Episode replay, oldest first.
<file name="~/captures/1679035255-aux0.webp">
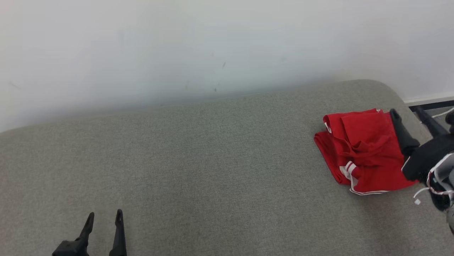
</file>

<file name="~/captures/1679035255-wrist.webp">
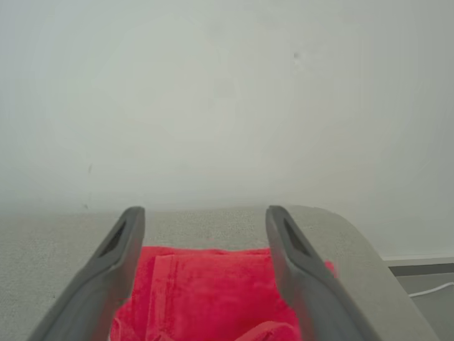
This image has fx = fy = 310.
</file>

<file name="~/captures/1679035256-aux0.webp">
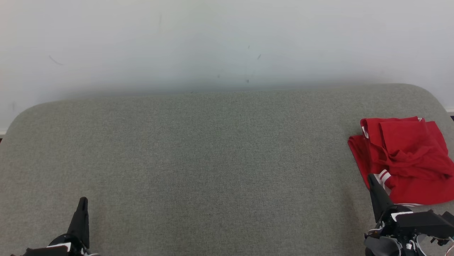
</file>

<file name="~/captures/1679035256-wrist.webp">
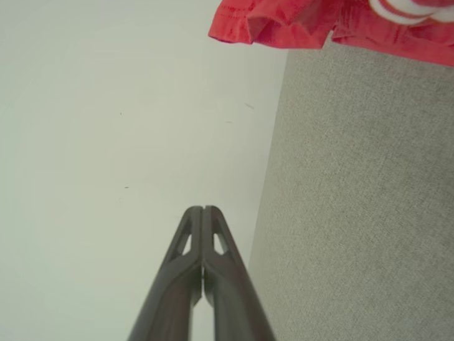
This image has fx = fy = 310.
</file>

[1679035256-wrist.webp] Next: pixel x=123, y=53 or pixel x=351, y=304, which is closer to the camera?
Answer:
pixel x=351, y=304
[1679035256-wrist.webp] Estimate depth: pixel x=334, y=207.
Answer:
roughly 9.0 inches
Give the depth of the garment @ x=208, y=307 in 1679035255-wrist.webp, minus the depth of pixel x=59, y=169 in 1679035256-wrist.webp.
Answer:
-13.9 inches
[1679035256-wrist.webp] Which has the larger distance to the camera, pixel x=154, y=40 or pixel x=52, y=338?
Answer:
pixel x=52, y=338
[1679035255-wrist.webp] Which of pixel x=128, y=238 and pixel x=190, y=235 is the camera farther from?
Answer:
pixel x=190, y=235
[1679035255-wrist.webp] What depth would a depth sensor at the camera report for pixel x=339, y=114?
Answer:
roughly 22.2 inches
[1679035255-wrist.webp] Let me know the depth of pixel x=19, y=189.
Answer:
roughly 22.4 inches
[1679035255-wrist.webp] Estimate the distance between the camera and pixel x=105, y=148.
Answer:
roughly 21.5 inches
